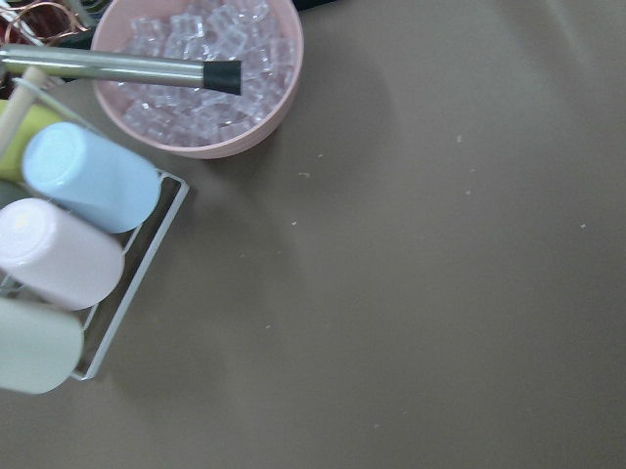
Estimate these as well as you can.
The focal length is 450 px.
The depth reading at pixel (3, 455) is 0.427 m.
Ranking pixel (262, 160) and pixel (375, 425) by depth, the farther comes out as pixel (262, 160).
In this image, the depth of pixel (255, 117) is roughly 0.439 m.
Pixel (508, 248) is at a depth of 0.443 m.
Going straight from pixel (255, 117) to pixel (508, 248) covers 0.276 m.
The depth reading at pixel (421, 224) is 0.453 m.
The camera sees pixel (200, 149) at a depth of 0.407 m.
